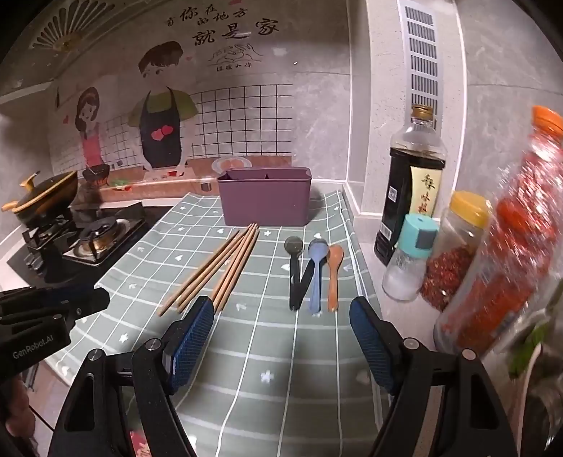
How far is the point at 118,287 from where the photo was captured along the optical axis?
0.966ft

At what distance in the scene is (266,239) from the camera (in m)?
0.425

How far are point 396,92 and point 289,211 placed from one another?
12.23 inches

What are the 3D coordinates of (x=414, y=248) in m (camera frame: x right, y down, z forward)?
(0.164, 0.023, 0.238)

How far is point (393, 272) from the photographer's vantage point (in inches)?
10.99

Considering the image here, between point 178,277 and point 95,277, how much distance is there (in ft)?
0.633

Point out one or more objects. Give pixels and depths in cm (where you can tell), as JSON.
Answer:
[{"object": "soy sauce bottle", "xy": [412, 186], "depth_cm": 26.9}, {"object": "chilli flake jar", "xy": [455, 247], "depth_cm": 22.1}, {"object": "gas stove", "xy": [88, 239]}, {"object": "salt shaker", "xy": [409, 258], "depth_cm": 24.9}, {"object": "purple utensil holder", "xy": [264, 200], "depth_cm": 44.0}, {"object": "red bottle", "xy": [510, 239]}]

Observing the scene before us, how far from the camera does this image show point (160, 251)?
0.394 m

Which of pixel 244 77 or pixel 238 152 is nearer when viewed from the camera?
pixel 244 77

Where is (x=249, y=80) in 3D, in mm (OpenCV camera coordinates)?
(-80, -375, 468)

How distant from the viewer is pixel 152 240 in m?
0.416

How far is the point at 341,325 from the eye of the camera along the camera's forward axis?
0.245 metres

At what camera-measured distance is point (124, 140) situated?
575 millimetres

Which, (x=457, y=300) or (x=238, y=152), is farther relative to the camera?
(x=238, y=152)

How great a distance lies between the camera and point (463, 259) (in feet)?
0.695

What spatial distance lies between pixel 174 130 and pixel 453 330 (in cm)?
74.8

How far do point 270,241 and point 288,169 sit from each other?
0.172m

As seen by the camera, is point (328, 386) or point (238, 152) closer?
point (328, 386)
